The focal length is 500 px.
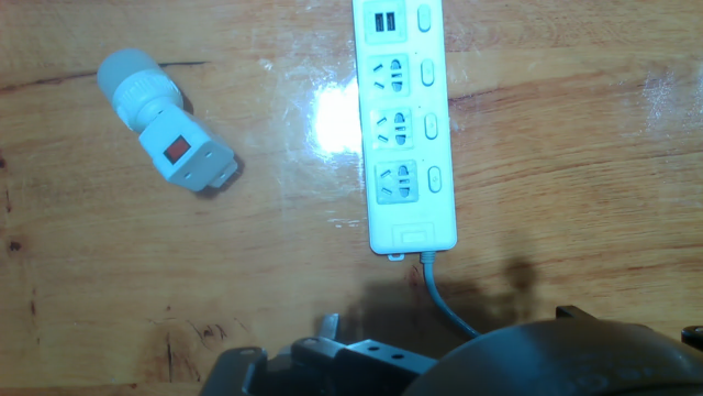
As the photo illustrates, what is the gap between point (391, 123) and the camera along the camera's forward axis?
0.393 m

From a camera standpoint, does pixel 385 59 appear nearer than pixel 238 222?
Yes

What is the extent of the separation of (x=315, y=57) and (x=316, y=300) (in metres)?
0.208

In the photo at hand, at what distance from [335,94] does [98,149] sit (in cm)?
20.7

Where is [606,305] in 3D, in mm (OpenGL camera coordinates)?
(213, -90, -428)

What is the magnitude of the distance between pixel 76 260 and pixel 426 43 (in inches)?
13.56

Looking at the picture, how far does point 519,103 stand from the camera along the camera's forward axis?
0.423 meters

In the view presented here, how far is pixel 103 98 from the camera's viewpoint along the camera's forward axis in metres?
0.424

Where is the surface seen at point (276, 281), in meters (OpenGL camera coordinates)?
(-0.071, -0.070, -0.428)

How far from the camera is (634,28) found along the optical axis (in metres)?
0.422

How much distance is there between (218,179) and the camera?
399 mm

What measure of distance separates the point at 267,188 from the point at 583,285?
0.931 feet

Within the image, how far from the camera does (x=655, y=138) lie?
424mm

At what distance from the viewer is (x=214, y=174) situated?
1.266ft

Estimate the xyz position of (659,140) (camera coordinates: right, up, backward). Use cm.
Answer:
(25.6, 5.1, -42.4)

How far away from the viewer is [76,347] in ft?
1.407

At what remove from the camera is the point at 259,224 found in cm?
42.7

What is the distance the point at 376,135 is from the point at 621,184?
8.47 inches

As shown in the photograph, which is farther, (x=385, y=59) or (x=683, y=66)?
(x=683, y=66)

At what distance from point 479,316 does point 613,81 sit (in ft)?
0.751

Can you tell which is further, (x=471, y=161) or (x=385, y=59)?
(x=471, y=161)
